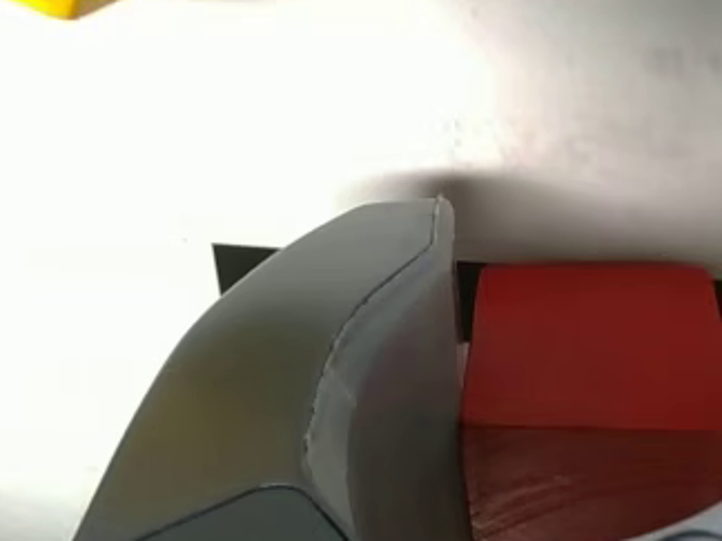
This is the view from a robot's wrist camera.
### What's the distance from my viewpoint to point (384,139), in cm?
15.1 cm.

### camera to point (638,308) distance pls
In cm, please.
13.8 cm.

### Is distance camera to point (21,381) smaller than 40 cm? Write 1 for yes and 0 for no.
1

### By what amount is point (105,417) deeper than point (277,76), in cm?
5.1 cm.

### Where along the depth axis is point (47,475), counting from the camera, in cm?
21.7 cm.

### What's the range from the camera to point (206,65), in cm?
15.2 cm.

